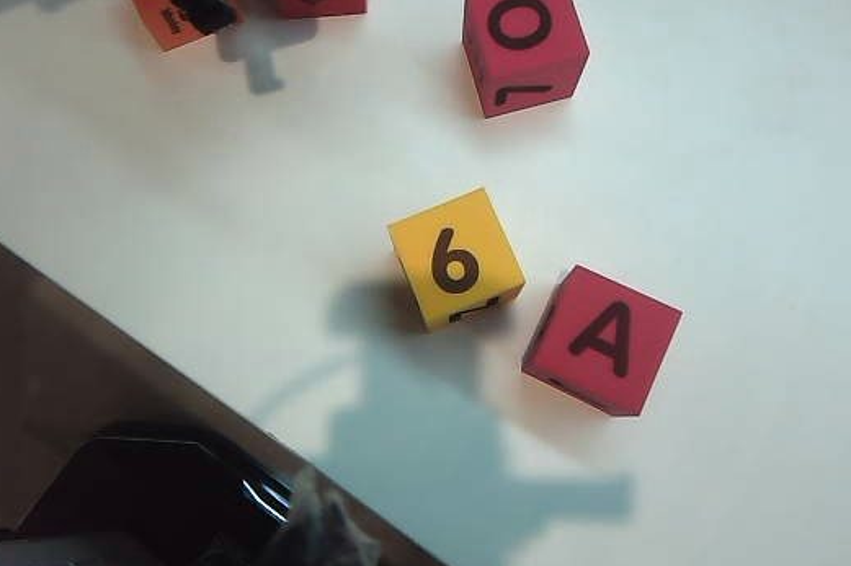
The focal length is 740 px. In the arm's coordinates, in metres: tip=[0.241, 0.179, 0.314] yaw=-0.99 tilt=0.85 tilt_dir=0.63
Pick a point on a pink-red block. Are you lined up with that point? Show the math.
Pink-red block: at (600, 344)
Spot straight below the gripper: (413, 473)
Offset right in the picture ≈ 0.085 m
Offset up in the picture ≈ 0.057 m
Picture right, in the arm's axes = (cos(yaw), sin(yaw)) = (cos(-0.99), sin(-0.99)) = (0.549, -0.836)
Picture up, in the arm's axes = (-sin(yaw), cos(yaw)) = (0.836, 0.549)
Move = offset right × picture right + offset up × picture up = 0.085 × (0.549, -0.836) + 0.057 × (0.836, 0.549) = (0.094, -0.040) m
New position = tip + move = (0.241, 0.179) + (0.094, -0.040) = (0.335, 0.139) m
Distance to move = √(0.094² + (-0.040)²) = 0.102 m
Lined up (within 0.02 m)? 0.102 ≥ 0.02, so no
